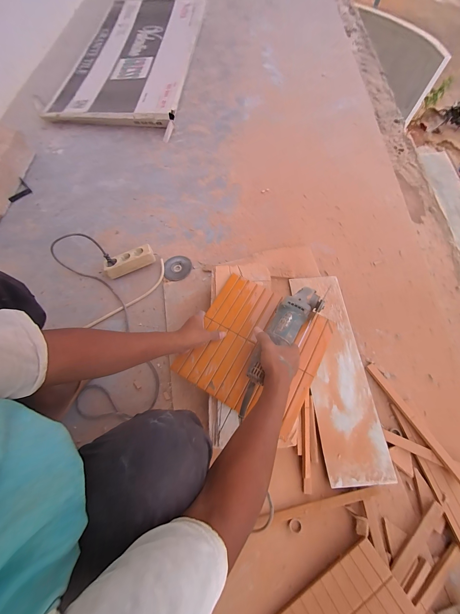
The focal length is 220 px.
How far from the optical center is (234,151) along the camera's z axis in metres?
1.00

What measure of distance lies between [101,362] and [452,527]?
79.9cm

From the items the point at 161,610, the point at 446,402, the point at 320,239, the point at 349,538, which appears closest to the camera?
the point at 161,610

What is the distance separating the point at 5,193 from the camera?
855 millimetres

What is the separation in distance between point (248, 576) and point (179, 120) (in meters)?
1.59

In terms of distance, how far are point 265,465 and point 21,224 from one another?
1096 mm

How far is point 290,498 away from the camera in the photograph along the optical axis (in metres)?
0.51

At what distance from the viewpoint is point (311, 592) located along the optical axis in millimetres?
442

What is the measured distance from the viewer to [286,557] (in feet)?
1.56

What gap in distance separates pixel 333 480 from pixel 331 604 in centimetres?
19.5

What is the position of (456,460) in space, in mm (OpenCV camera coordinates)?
(530, 359, 523)

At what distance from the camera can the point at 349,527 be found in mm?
488

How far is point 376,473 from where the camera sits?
51.0 centimetres

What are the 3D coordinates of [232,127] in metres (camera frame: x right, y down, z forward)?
(0.011, -0.873, 1.091)

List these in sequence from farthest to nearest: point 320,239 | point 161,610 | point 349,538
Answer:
point 320,239 > point 349,538 > point 161,610

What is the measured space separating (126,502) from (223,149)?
3.972 ft

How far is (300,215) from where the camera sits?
84.4 centimetres

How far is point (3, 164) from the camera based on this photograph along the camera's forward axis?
87.5cm

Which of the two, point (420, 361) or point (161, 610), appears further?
point (420, 361)

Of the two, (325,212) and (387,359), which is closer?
(387,359)

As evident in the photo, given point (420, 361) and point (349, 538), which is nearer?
point (349, 538)

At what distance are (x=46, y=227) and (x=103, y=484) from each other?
2.997 ft

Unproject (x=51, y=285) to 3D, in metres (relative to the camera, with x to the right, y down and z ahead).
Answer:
(-0.584, -0.070, 0.732)
